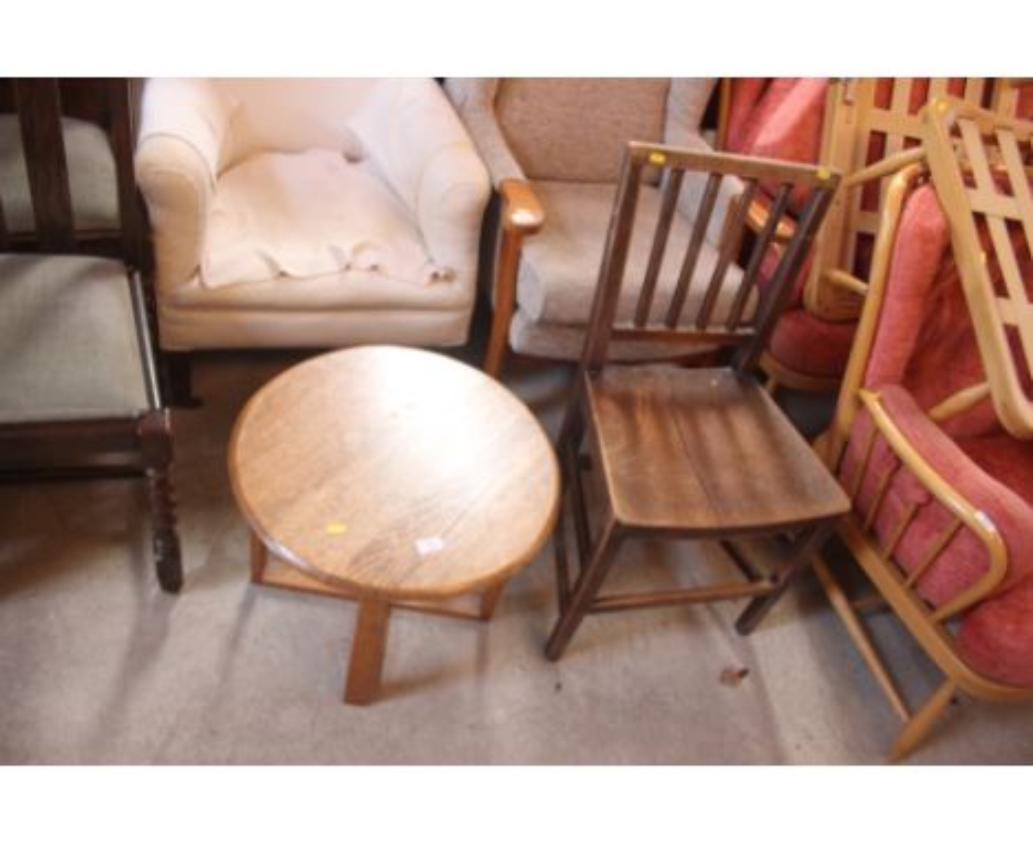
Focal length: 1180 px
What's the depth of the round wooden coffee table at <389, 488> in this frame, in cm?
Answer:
189.8 cm
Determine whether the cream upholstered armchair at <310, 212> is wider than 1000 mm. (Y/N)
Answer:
N
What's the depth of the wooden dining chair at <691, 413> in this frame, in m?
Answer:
2.169 m
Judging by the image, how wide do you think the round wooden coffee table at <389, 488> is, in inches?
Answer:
22.6 in
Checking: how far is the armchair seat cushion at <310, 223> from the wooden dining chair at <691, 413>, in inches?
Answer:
34.5 in
